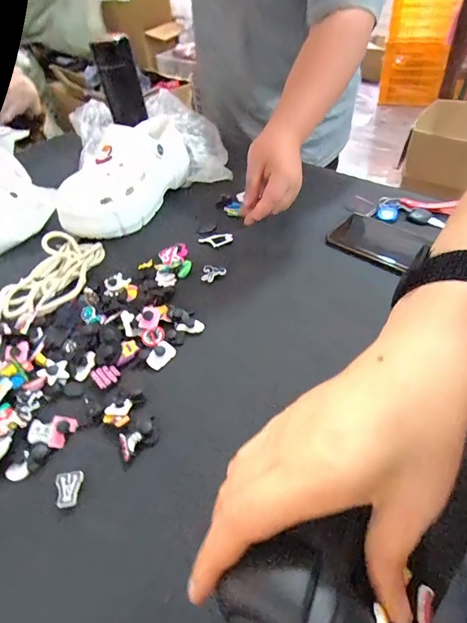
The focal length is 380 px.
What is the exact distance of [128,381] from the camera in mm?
376

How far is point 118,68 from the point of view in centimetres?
62.7

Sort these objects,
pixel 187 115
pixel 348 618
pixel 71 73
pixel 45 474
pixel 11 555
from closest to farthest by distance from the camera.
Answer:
pixel 348 618 → pixel 11 555 → pixel 45 474 → pixel 187 115 → pixel 71 73

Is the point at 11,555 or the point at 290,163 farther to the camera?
the point at 290,163

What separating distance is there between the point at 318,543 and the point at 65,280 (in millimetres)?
437

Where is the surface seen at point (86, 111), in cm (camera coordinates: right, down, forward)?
(-30.6, -41.7, 80.7)

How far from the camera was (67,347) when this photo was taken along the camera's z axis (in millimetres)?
412

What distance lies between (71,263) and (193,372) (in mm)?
248

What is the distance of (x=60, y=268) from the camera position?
1.667 feet

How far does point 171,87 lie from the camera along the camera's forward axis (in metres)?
2.422

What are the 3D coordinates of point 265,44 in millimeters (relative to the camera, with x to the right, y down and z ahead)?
(61, -501, 724)

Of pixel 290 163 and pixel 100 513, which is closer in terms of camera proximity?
pixel 100 513

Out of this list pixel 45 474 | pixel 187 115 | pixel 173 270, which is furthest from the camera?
pixel 187 115

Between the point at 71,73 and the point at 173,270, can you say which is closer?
the point at 173,270

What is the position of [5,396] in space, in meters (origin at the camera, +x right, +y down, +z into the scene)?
(-0.221, 0.083, 0.372)

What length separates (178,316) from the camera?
1.398 ft

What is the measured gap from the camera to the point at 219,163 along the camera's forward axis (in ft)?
2.185

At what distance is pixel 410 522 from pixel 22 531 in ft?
0.925

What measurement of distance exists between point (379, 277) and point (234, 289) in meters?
0.173

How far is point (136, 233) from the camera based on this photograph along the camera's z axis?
576 millimetres

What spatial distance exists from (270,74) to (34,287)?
2.030ft

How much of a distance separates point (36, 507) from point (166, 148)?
0.515 m

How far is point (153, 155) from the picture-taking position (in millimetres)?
579
